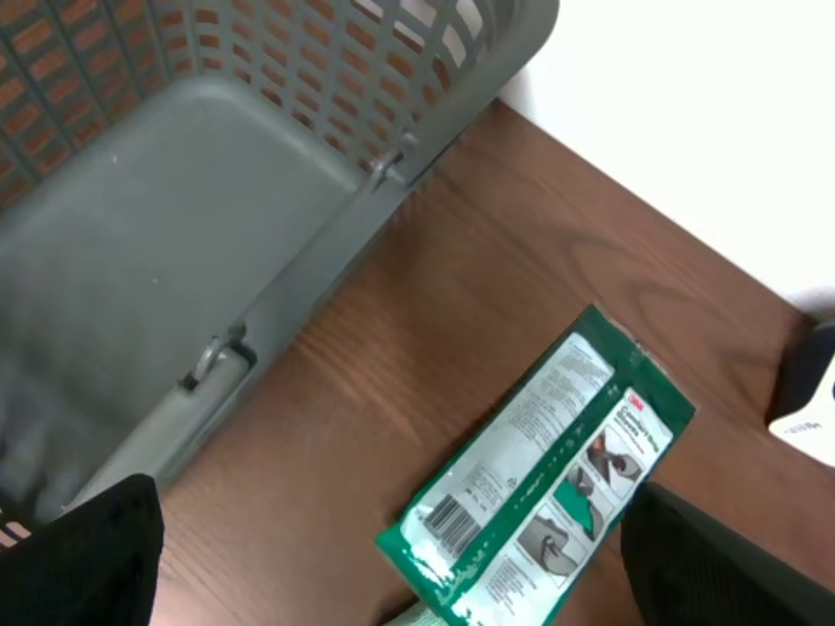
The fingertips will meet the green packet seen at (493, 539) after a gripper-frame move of 7.1 cm right, 26.7 cm down and 23.5 cm forward.
